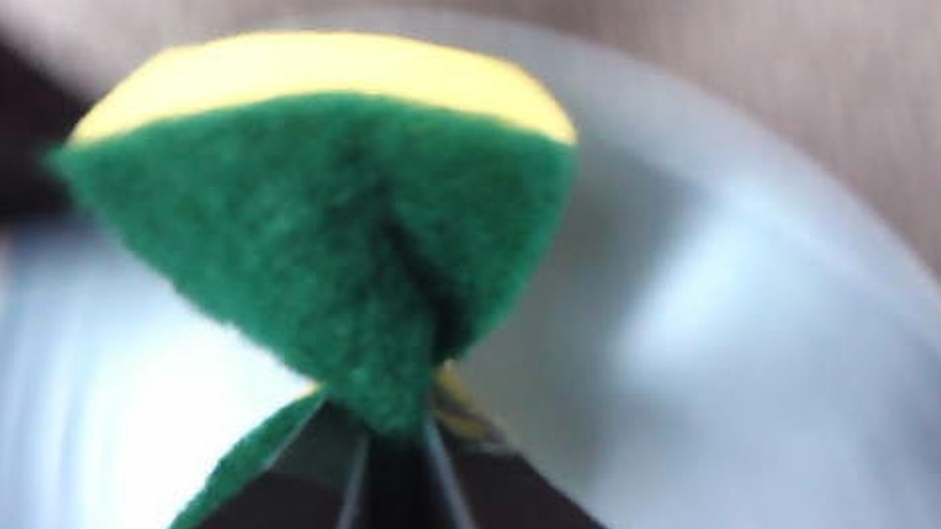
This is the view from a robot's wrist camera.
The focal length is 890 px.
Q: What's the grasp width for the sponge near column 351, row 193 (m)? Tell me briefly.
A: It measures about 0.062 m.
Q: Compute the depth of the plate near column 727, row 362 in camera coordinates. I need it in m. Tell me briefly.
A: About 0.239 m from the camera.
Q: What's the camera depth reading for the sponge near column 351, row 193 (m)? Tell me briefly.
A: Somewhere near 0.109 m.
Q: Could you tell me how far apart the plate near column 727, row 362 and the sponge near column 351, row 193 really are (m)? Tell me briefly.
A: That's roughly 0.166 m.
